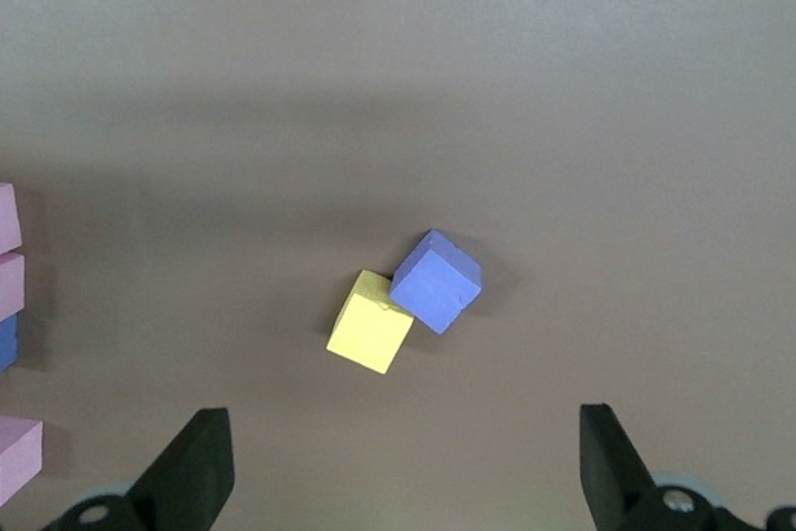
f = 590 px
Input: Project the fingertip-to-yellow block at (x=372, y=326) vector onto the approach axis: how long is it, in centimeters? Digits only.
Output: 35.5
Input: how far forward must the claw go to be level with the blue-purple cube at (x=437, y=282)
I need it in centimeters. Digits only.
Output: 34.6
Input: Relative to the gripper, how far over to the left or right is the blue-purple cube at (x=437, y=282), in centimeters? Digits only. Count left as positive.
Output: -0.6
